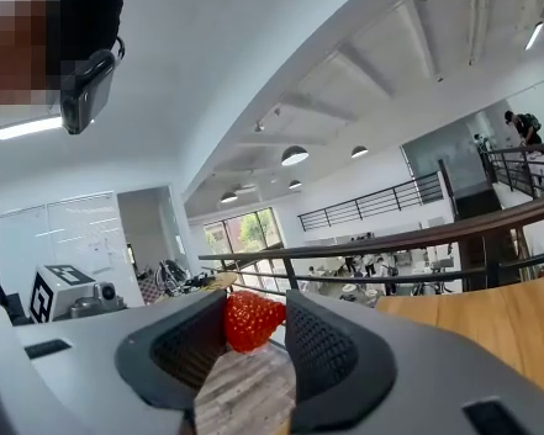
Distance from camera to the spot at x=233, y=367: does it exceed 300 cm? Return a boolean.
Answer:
False
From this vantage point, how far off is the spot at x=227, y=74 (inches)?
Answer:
56.8 in.
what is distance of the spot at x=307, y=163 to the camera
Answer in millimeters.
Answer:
7306 mm.
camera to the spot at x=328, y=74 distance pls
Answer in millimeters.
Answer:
3110 mm.
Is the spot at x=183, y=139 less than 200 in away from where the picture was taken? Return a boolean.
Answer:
True
